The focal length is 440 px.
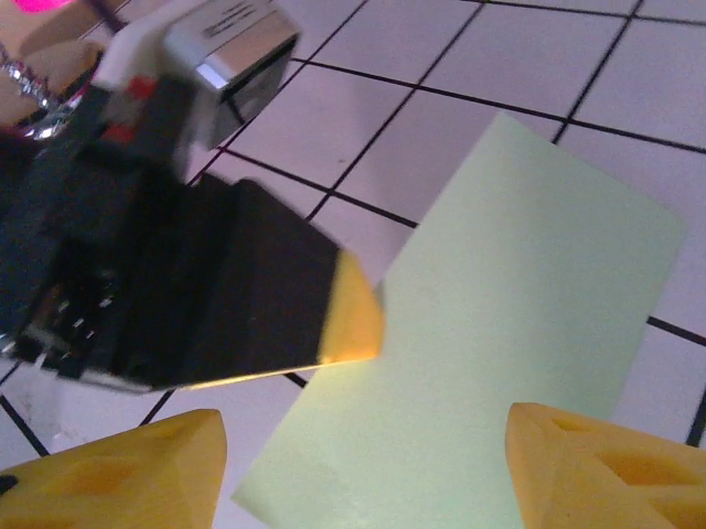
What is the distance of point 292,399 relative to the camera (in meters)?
0.200

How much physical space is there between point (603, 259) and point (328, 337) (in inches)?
5.71

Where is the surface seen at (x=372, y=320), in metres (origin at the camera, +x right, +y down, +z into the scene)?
(0.006, 0.017, 0.144)

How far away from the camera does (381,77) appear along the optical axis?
0.308 meters

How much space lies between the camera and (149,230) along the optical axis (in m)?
0.110

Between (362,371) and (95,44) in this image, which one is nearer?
(362,371)

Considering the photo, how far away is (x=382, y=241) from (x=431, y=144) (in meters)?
0.073

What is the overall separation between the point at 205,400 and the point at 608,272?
19.7 centimetres

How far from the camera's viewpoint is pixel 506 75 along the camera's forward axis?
0.277m

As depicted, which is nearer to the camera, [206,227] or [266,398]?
[206,227]

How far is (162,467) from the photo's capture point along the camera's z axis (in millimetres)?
68

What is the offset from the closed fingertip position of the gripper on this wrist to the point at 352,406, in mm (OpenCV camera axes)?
(-2, 11, 51)

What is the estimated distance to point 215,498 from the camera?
0.294ft

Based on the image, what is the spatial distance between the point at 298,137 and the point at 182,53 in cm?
16.8

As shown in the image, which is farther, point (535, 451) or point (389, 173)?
point (389, 173)

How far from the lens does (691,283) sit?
183 millimetres

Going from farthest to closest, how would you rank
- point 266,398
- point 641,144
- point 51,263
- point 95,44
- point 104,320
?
point 95,44, point 641,144, point 266,398, point 104,320, point 51,263

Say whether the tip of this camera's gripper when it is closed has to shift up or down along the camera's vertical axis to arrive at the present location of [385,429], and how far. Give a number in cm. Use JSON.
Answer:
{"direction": "down", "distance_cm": 1.9}

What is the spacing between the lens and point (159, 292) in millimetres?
113

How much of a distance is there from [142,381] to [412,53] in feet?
0.960

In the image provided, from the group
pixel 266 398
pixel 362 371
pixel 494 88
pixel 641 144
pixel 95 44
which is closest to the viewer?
pixel 362 371

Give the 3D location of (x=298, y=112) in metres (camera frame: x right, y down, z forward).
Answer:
(-0.039, -0.111, 0.310)

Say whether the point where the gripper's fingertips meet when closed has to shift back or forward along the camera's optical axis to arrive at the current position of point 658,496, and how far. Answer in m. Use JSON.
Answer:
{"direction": "back", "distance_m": 0.036}

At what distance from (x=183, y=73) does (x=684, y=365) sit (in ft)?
0.682

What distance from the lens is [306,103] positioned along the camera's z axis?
31.3 centimetres

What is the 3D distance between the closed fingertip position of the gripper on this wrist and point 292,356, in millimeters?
31

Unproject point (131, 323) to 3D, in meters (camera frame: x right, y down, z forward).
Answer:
(-0.055, 0.013, 0.107)
